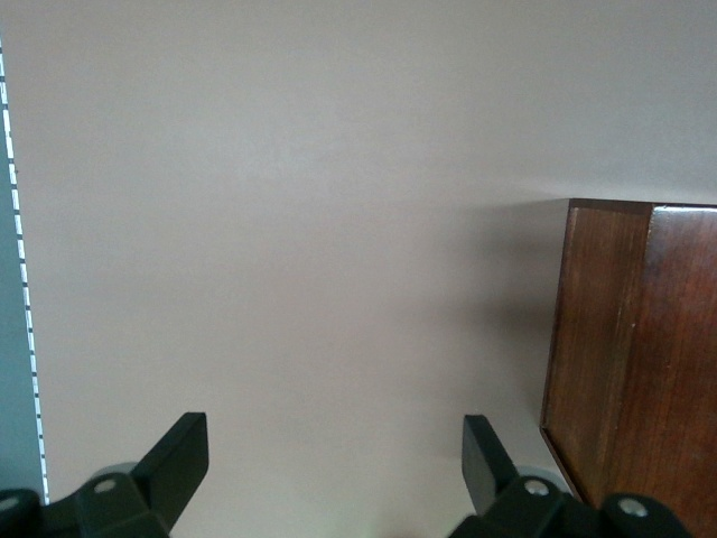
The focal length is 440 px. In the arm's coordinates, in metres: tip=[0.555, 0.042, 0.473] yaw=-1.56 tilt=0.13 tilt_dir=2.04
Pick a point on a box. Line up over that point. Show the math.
Box: at (633, 359)
Going straight down, the gripper lands at: (394, 267)
Gap right in the picture ≈ 0.236 m
Gap up in the picture ≈ -0.061 m
Picture right, in the arm's axes = (cos(yaw), sin(yaw)) = (cos(-1.56), sin(-1.56)) = (0.011, -1.000)
Picture up, in the arm's axes = (-sin(yaw), cos(yaw)) = (1.000, 0.011)
Move = gap right * picture right + gap up * picture up = 0.236 * (0.011, -1.000) + (-0.061) * (1.000, 0.011) = (-0.058, -0.237) m
Target = tip + move = (0.555, 0.042) + (-0.058, -0.237) = (0.497, -0.195) m
Length of the move = sqrt((-0.058)^2 + (-0.237)^2) = 0.244 m
Already lined up (within 0.02 m)? 0.244 >= 0.02, so no
